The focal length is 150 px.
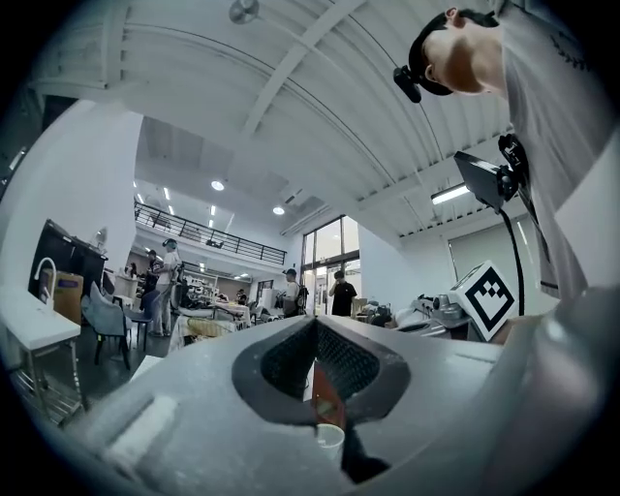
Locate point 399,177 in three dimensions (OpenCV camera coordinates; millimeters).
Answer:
(1197, -908, 1730)

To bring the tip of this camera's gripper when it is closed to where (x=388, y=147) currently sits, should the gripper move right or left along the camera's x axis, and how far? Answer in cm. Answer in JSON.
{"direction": "right", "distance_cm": 85.1}

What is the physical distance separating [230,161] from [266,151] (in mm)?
4963

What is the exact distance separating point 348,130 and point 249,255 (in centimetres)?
653.7

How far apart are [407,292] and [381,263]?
99.9cm

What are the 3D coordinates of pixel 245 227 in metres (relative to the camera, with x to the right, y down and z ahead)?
(-3.453, -0.877, 7.201)

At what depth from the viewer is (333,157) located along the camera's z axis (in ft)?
5.146

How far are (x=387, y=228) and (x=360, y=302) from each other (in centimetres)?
192.7

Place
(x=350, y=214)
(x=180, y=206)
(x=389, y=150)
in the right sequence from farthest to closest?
(x=180, y=206) → (x=350, y=214) → (x=389, y=150)

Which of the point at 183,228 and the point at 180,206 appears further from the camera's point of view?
the point at 180,206

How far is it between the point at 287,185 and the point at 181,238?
476.7cm

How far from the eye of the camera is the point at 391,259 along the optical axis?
352.5 cm

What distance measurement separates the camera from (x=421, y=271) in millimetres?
2876

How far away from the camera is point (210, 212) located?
265.11 inches

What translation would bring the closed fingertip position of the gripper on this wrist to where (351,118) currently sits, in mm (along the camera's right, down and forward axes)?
(367, -1256, 1014)

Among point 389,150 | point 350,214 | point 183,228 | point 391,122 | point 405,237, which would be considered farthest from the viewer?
point 183,228

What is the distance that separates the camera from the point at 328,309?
496.5 centimetres

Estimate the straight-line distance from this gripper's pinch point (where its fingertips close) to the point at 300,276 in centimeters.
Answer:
657.7

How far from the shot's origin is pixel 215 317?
136.5 centimetres

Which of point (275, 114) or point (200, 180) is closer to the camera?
point (275, 114)

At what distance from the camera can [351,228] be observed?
17.545 ft

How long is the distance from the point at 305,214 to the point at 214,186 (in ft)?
13.210

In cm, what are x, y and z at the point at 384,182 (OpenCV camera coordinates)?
(102.0, -87.1, 186.4)

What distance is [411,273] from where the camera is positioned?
305.2 cm

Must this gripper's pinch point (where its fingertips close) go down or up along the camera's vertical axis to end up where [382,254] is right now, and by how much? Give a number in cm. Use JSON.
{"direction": "down", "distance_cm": 22.9}

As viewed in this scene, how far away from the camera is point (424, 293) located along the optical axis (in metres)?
2.694

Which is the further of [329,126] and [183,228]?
[183,228]
